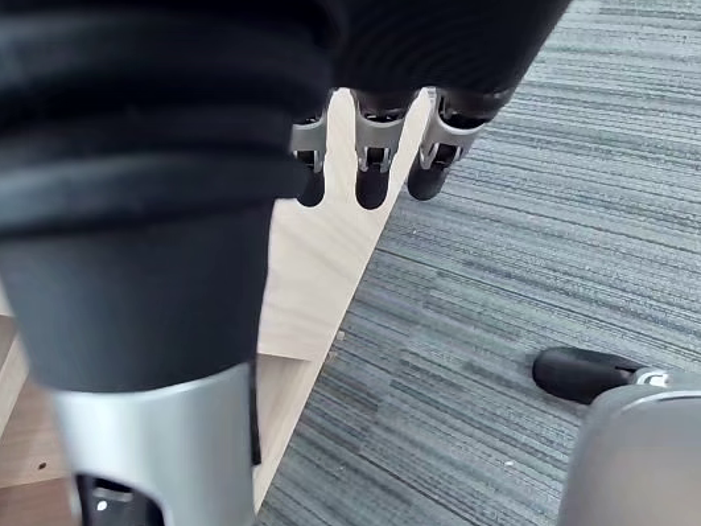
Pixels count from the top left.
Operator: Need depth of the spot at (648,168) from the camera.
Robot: 56 cm
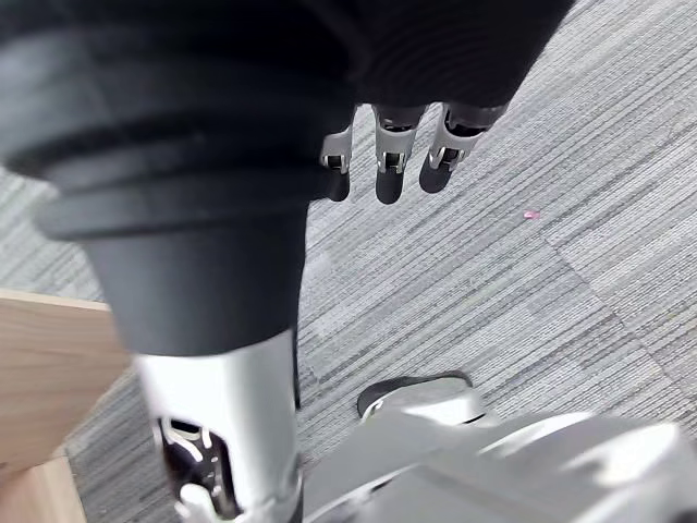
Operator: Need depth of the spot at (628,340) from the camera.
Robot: 49 cm
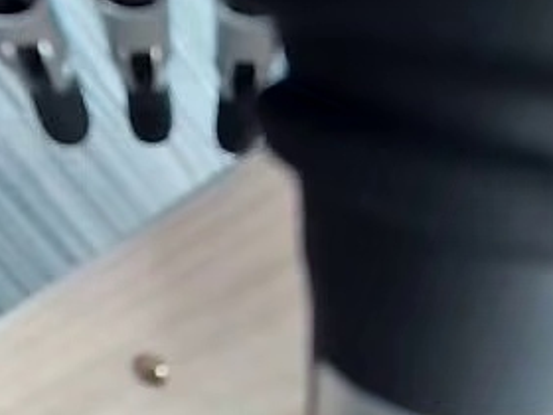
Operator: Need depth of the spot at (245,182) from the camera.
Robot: 9 cm
